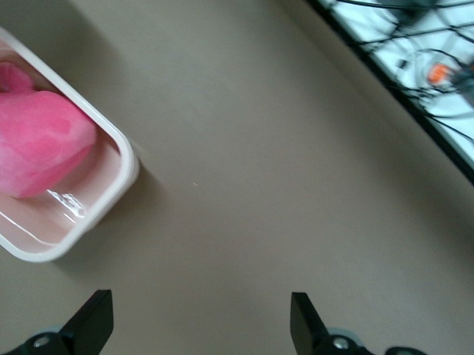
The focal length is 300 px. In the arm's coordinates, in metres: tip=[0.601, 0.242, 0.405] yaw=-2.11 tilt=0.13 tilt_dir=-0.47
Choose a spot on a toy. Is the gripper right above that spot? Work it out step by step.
Toy: at (35, 136)
Where the gripper would land: (219, 224)
Error right in the picture ≈ -0.256 m
Error up in the picture ≈ 0.143 m
Picture right, in the arm's axes = (cos(yaw), sin(yaw)) = (cos(-2.11), sin(-2.11)) = (-0.513, -0.858)
Picture up, in the arm's axes = (-sin(yaw), cos(yaw)) = (0.858, -0.513)
Move = error right × picture right + error up × picture up = -0.256 × (-0.513, -0.858) + 0.143 × (0.858, -0.513) = (0.254, 0.146) m
Goal = tip + move = (0.601, 0.242) + (0.254, 0.146) = (0.855, 0.388) m
Distance to move = √(0.254² + 0.146²) = 0.293 m
Lined up (within 0.02 m)? 0.293 ≥ 0.02, so no
